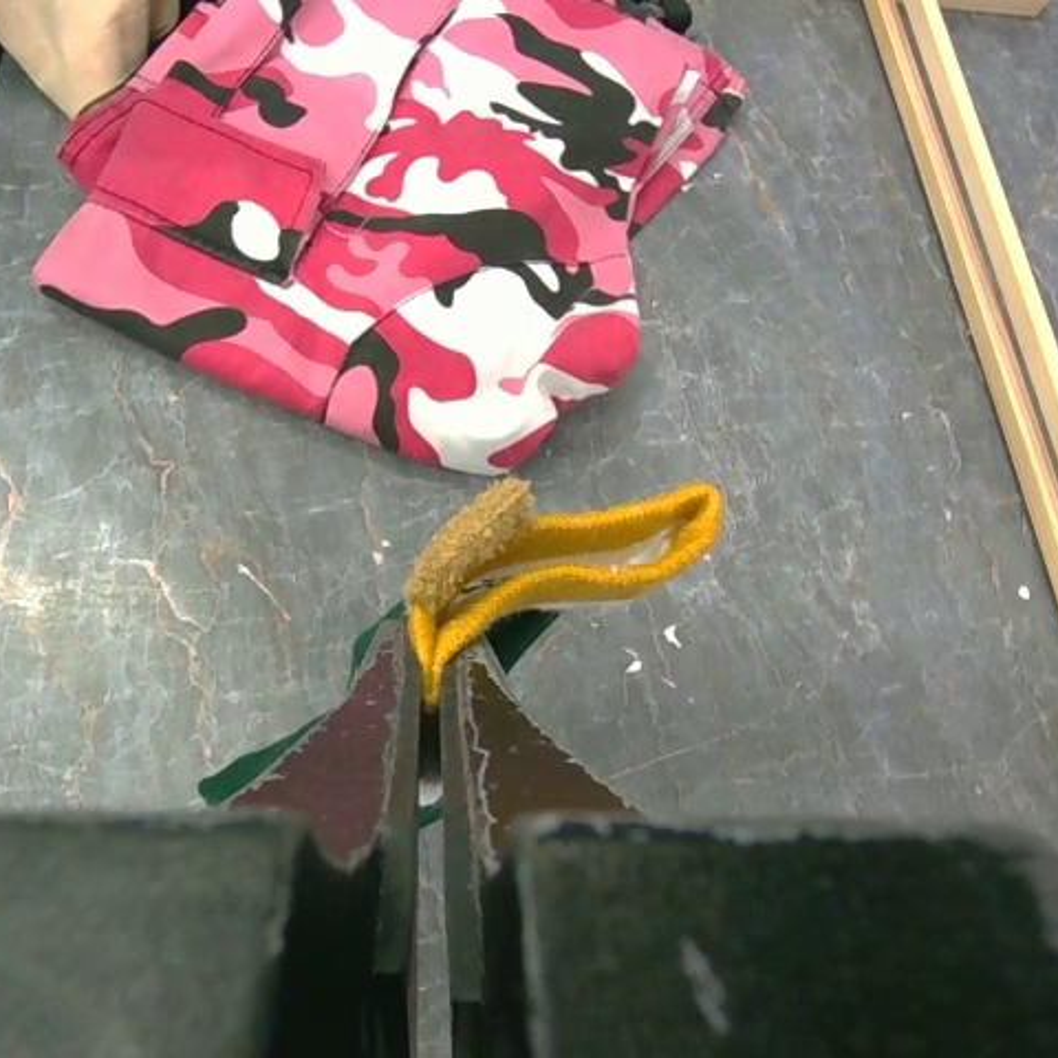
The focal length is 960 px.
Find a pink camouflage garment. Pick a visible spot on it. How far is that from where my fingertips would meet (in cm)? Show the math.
Where the fingertips would meet: pixel (434, 639), depth ~ 15.0 cm
Pink camouflage garment: pixel (375, 170), depth ~ 47.0 cm
Ahead = object depth - fingertip depth = 47.0 - 15.0 = 32.0 cm
Right of the fingertips ~ -3.3 cm
Down from the fingertips ~ -19.5 cm
Distance = sqrt(ahead**2 + right**2 + down**2) = sqrt(32.0**2 + (-3.3)**2 + (-19.5)**2) = 37.6 cm
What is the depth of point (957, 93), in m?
0.56
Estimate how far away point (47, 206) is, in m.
0.47
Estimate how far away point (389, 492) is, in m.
0.45
